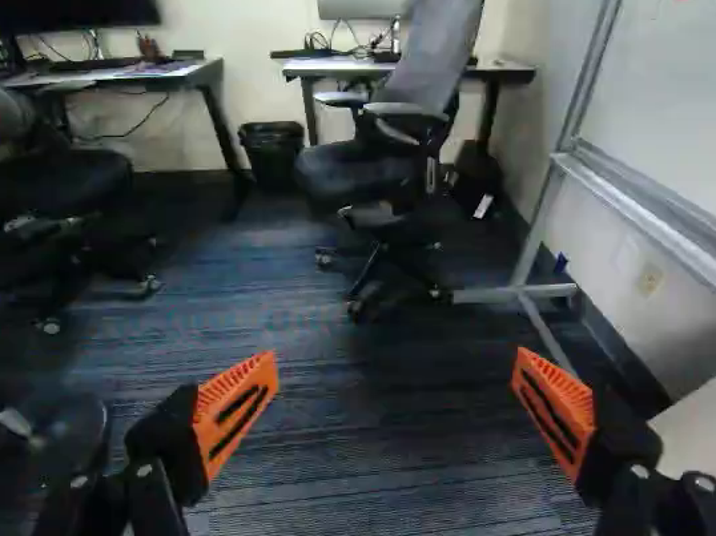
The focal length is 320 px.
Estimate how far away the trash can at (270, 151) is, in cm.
198.5
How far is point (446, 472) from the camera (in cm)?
88.8
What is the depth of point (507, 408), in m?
1.03
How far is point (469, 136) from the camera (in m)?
2.20
